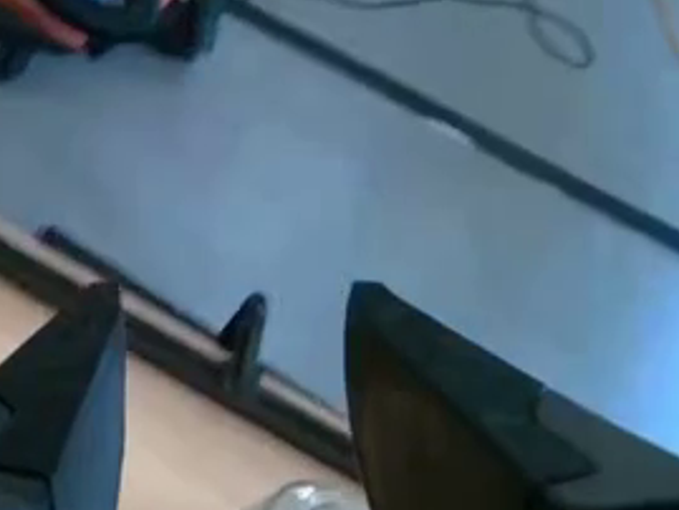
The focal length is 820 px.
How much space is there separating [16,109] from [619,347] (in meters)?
1.345

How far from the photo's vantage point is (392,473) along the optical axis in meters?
0.094

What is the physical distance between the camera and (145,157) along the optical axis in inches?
63.32

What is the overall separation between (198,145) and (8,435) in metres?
1.655

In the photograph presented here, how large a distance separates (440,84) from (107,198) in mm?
926

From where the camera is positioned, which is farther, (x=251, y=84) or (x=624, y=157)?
(x=624, y=157)

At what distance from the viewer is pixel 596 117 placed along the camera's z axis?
7.345ft

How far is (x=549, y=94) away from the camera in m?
2.211

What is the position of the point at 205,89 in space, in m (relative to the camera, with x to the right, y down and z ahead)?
(-0.293, -0.362, 1.758)

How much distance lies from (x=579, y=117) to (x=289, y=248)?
0.950 m

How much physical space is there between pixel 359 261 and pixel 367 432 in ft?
5.285

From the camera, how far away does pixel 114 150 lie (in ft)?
5.189

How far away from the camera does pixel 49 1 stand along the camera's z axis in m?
1.167

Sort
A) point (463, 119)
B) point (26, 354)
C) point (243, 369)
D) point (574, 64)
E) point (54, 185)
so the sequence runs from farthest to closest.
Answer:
point (574, 64) → point (463, 119) → point (54, 185) → point (243, 369) → point (26, 354)

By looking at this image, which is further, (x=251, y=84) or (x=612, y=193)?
(x=612, y=193)

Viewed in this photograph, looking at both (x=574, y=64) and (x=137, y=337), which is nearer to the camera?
(x=137, y=337)

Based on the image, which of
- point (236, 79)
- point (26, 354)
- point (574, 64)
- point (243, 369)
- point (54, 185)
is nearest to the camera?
point (26, 354)

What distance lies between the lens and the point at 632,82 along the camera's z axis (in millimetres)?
2364

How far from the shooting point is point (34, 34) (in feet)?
4.724

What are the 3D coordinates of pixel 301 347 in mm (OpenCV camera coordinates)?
(-77, 170, 1561)

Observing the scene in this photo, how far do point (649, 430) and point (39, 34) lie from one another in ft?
4.703

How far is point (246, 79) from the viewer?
1.824 metres

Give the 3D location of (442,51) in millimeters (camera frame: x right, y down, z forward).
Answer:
(250, -514, 2132)
